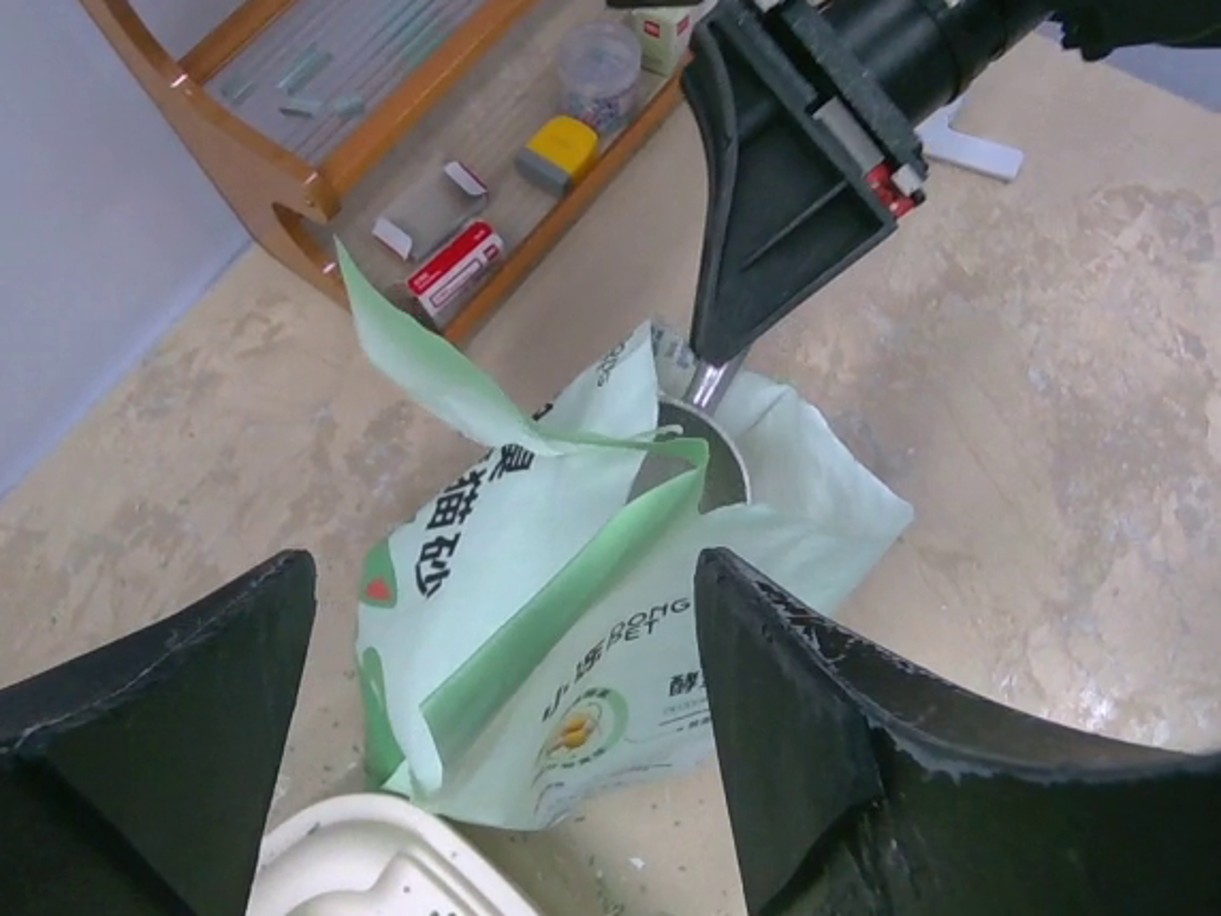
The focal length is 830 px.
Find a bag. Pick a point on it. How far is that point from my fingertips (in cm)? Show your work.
Where the fingertips would meet: pixel (502, 567), depth ≈ 14.8 cm
Bag: pixel (530, 656), depth ≈ 21.4 cm
Forward = object depth - fingertip depth = 21.4 - 14.8 = 6.6 cm
Right of the fingertips ≈ 0.3 cm
Down from the fingertips ≈ 3.4 cm
Distance = √(forward² + right² + down²) = √(6.6² + 0.3² + 3.4²) = 7.4 cm
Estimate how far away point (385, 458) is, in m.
0.55
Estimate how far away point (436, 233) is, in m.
0.59
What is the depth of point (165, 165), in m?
0.54
